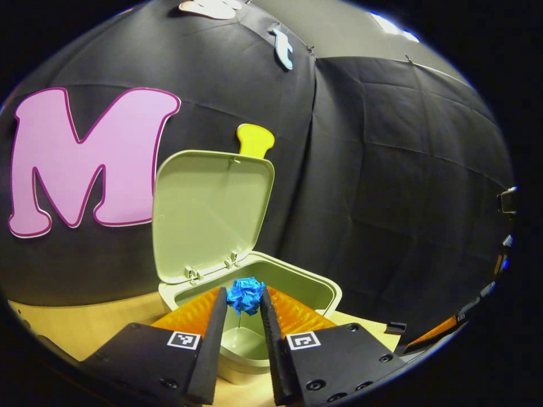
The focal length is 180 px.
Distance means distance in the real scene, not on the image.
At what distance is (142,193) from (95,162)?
118 millimetres

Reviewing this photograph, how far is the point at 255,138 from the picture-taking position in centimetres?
48.1

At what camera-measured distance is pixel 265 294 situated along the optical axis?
0.13 metres

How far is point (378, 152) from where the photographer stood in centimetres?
66.5

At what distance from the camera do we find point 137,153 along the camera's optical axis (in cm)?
24.7

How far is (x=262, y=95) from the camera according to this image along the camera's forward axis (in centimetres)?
44.9

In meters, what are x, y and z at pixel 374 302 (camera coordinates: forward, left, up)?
(0.642, -0.519, -0.516)

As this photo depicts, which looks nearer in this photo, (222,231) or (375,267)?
(222,231)

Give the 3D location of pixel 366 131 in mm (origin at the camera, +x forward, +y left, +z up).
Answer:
(687, -444, 365)

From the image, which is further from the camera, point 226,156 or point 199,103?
point 199,103

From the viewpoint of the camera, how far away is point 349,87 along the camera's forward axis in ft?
2.31

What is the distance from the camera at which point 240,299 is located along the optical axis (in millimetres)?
123

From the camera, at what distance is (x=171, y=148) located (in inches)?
11.97

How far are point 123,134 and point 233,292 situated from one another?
0.32 meters

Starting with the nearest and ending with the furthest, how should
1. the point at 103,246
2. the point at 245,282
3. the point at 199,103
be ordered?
1. the point at 245,282
2. the point at 103,246
3. the point at 199,103

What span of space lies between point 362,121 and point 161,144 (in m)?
0.82

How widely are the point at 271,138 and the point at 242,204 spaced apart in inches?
14.30

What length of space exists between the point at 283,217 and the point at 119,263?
1.999 ft

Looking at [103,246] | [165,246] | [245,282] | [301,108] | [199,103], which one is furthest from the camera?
[301,108]

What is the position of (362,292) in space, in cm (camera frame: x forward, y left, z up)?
(65.6, -43.2, -44.4)

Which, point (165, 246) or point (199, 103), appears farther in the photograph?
point (199, 103)

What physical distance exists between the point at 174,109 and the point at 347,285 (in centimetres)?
92.9

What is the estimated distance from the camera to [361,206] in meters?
0.70
